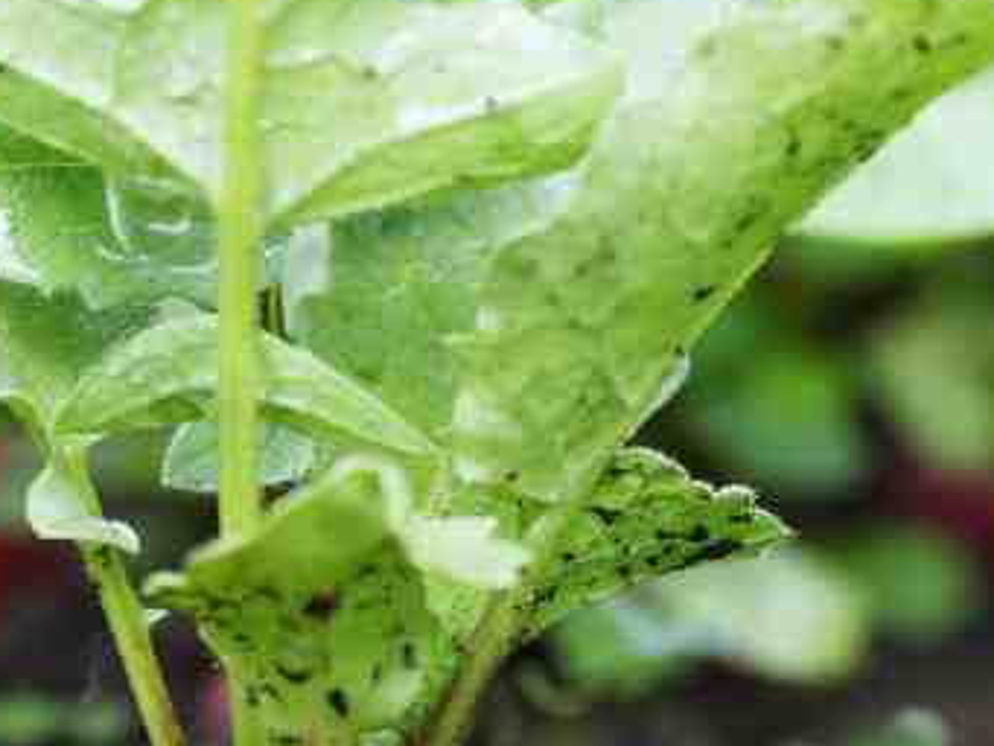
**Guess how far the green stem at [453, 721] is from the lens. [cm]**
26.8 cm

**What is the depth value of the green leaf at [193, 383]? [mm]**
255 mm

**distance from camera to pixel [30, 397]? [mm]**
267 mm

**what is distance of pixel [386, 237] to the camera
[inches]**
10.8 in

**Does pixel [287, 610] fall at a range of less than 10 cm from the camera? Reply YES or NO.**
NO

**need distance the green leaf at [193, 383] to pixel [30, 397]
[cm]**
1.8 cm

